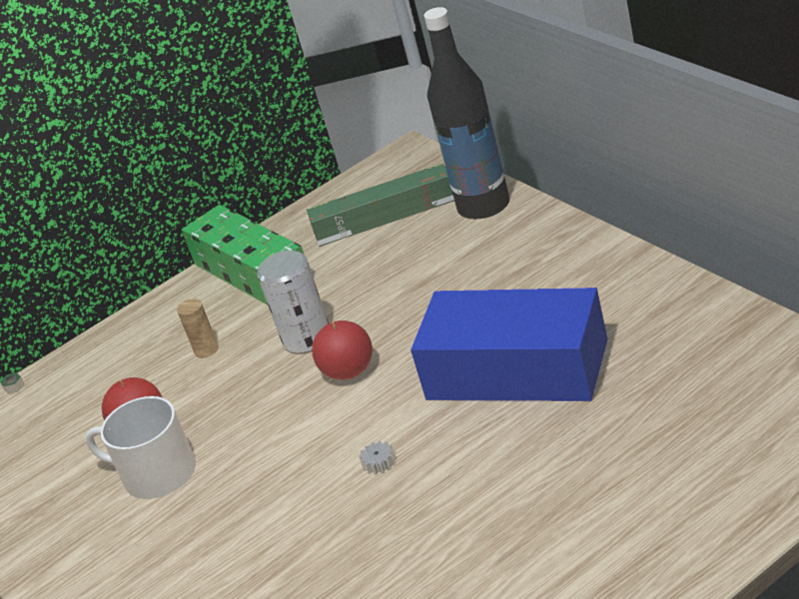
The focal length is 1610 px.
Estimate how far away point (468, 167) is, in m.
2.171
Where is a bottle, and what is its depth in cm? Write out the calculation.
Location: (463, 126)
Opposite edges: (433, 119), (488, 106)
Apparent size = sqrt((488 - 433)^2 + (119 - 106)^2) = 57 px
Actual size: about 7.4 cm
Distance = focal length * actual size / apparent size = 1610 * 7.4 / 57 = 209.0 cm
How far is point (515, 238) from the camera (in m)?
2.166
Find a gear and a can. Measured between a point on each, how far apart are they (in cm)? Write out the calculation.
Gear: at (378, 457), depth: about 185.8 cm
Can: at (292, 299), depth: about 202.0 cm
Difference in the image plane: about 21.2 cm
Depth difference = 202.0 - 185.8 = 16.2 cm
Straight-line distance = sqrt(difference in the image plane^2 + depth difference^2) = sqrt(21.2^2 + 16.2^2) = 26.7 cm
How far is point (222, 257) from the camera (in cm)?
220.5
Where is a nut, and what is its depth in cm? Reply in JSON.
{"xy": [12, 382], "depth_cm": 215.3}
